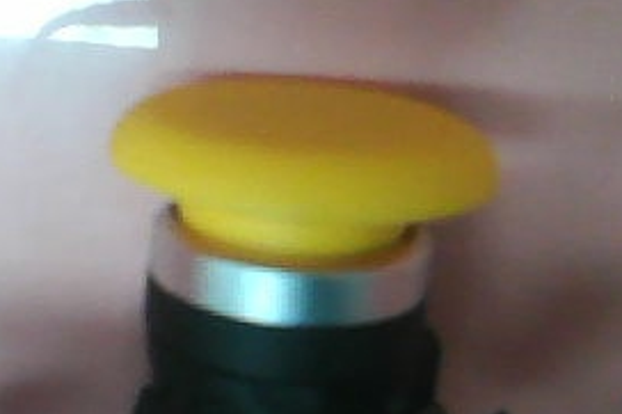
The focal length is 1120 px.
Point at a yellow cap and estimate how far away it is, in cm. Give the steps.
Position in the image: (291, 172)
Edges: (118, 164), (495, 181)
Span in the image = sqrt((495 - 118)^2 + (181 - 164)^2) = 377 px
Actual span: about 3.7 cm
Depth = focal length * actual span / span in the image = 1120 * 3.7 / 377 = 11.0 cm
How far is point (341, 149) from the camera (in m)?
0.103
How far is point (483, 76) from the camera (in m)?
0.130
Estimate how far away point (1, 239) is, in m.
0.137
